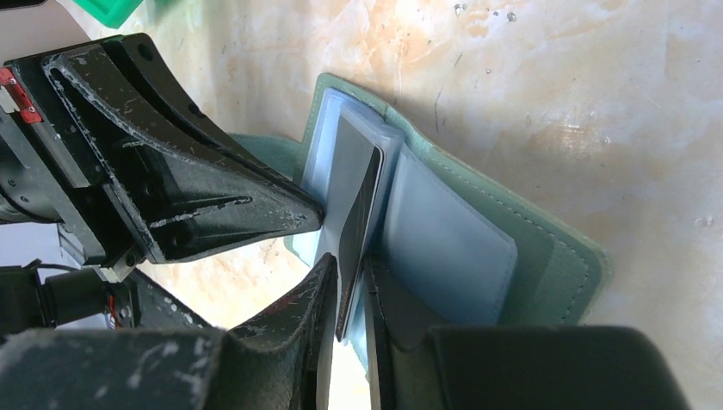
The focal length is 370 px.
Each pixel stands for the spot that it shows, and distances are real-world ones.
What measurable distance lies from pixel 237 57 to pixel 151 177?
0.339 ft

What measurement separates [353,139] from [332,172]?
0.089 ft

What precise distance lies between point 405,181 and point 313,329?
67 millimetres

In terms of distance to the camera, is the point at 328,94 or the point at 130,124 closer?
the point at 130,124

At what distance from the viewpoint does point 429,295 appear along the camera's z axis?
12.6cm

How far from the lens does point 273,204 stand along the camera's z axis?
17.7 cm

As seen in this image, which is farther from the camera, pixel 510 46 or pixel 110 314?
pixel 110 314

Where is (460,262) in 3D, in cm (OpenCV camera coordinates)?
(3.1, 1.8, 11.7)

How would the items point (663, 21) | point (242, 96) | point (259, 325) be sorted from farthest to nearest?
point (242, 96), point (663, 21), point (259, 325)

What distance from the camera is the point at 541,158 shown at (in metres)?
0.13

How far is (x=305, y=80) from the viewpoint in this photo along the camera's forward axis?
0.20m

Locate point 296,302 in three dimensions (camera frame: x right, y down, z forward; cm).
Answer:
(-1.6, 2.4, 9.2)

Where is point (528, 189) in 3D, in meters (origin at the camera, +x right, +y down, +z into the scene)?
(0.059, -0.005, 0.131)

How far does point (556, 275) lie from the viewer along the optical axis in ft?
0.36

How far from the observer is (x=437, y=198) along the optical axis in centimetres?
12.1

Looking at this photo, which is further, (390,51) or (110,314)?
(110,314)

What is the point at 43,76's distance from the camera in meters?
0.14

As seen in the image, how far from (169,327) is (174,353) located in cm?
41.4

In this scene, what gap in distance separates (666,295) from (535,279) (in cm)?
3.9

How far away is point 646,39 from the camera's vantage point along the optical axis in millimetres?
104

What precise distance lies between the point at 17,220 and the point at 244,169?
0.407ft

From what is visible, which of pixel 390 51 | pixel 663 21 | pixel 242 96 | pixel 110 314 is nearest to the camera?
pixel 663 21

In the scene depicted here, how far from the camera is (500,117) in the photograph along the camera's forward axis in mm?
134
